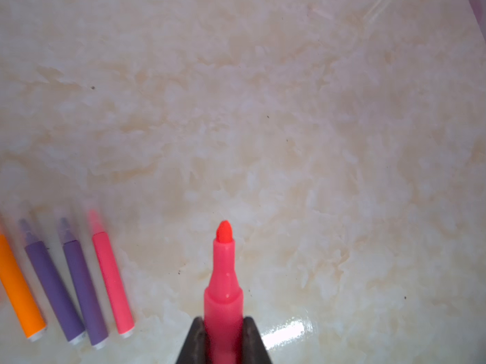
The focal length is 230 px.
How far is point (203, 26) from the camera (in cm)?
31.5
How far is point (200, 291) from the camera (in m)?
0.26
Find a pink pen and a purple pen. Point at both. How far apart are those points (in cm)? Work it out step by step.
Pink pen: at (121, 309), depth ≈ 22.8 cm
Purple pen: at (88, 302), depth ≈ 22.3 cm
Difference across the image ≈ 3.0 cm
Depth difference = 22.8 - 22.3 = 0.5 cm
Straight-line distance = √(difference across the image² + depth difference²) = √(3.0² + 0.5²) = 3.0 cm
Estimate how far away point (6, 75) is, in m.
0.25
